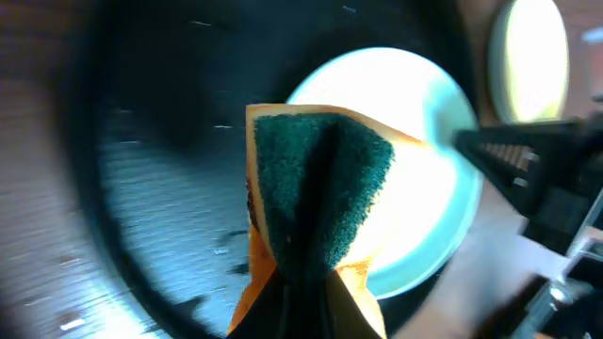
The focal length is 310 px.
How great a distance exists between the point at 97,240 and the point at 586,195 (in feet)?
0.889

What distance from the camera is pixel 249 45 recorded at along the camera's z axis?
0.638 ft

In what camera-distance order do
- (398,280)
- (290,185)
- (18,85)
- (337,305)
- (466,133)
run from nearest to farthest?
(337,305) → (290,185) → (18,85) → (466,133) → (398,280)

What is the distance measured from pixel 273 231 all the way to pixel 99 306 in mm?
139

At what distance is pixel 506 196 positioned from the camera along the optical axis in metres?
0.215

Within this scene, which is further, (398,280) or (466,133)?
(398,280)

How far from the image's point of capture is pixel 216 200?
19.2cm

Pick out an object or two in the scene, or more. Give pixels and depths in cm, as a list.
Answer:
- plate (424, 226): 29.2 cm

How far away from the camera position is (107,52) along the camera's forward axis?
15.3cm

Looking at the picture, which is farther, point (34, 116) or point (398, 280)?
point (398, 280)

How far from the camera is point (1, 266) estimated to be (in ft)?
0.454

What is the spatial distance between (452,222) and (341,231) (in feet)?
0.799

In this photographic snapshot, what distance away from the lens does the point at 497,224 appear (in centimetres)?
42.4

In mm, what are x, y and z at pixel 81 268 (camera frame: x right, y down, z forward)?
(-115, 51, 157)

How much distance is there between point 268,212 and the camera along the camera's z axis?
86 millimetres

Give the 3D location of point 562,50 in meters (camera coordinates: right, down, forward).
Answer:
(0.378, -0.176, 0.444)

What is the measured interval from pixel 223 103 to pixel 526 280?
57.2cm

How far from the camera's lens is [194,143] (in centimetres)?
18.1
